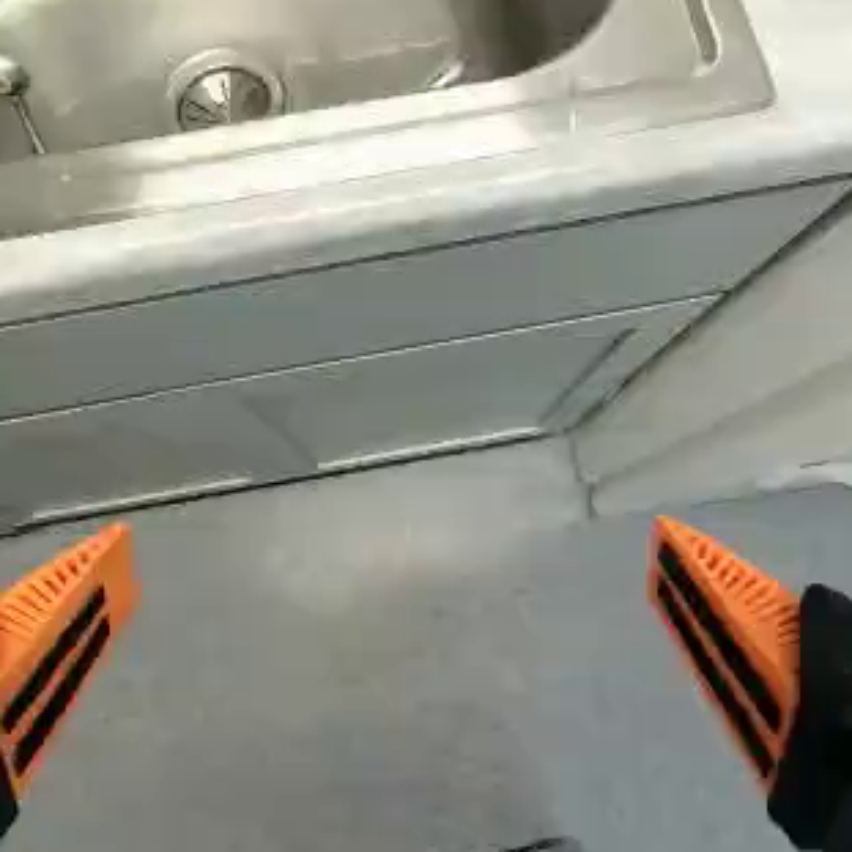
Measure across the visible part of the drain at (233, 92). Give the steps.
Real size ≈ 8.7 cm
Edge pixels: (177, 102), (277, 86)
Apparent size = √((277 - 177)² + (102 - 86)²) = 101 px
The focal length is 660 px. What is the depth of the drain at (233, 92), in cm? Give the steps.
Distance from the camera = focal length × real size / apparent size = 660 × 8.7 / 101 = 56.9 cm
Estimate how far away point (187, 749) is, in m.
1.052
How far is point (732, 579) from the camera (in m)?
0.145
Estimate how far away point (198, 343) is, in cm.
40.9
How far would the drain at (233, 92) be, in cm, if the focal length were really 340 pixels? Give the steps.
Distance from the camera = focal length × real size / apparent size = 340 × 8.7 / 101 = 29.3 cm
